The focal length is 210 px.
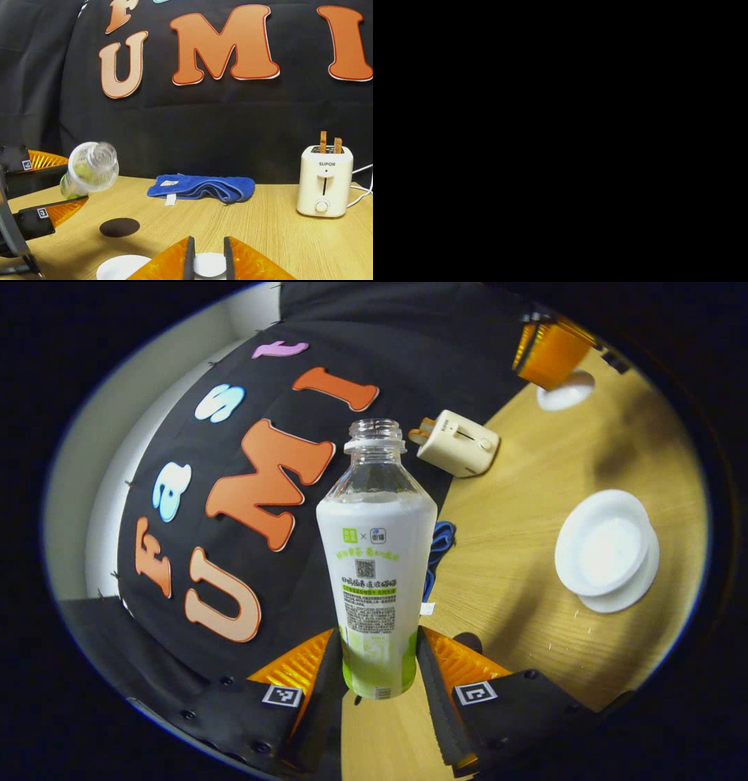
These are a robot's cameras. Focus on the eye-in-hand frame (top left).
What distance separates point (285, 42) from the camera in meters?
0.46

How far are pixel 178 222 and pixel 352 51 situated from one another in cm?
66.8

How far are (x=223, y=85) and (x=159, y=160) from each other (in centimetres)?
37.9

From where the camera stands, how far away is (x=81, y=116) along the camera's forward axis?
0.91 m

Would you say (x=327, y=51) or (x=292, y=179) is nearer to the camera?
(x=327, y=51)

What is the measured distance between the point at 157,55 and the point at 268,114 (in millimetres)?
458

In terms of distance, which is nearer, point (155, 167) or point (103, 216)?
point (103, 216)

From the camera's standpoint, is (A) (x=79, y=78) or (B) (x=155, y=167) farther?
(A) (x=79, y=78)

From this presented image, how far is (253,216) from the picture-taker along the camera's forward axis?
410mm

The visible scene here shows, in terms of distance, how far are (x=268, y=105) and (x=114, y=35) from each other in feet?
2.47

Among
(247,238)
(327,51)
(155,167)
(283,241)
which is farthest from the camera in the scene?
(155,167)

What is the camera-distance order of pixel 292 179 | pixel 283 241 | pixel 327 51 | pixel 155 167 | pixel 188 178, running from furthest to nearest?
pixel 155 167, pixel 188 178, pixel 292 179, pixel 327 51, pixel 283 241

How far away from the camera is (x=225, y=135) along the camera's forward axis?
0.62 m

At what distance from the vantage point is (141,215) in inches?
18.31

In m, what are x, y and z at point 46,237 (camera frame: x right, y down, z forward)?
(-0.320, 0.237, 0.319)

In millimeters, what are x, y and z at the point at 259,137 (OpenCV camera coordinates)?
(213, -8, 568)

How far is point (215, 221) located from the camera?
0.41m

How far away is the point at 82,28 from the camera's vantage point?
2.947 feet

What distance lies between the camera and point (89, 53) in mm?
864

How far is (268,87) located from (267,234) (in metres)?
0.43

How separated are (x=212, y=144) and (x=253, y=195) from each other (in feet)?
0.72

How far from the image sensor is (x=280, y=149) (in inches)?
21.46

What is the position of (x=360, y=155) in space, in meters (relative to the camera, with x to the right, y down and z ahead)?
(0.483, 0.043, 0.413)
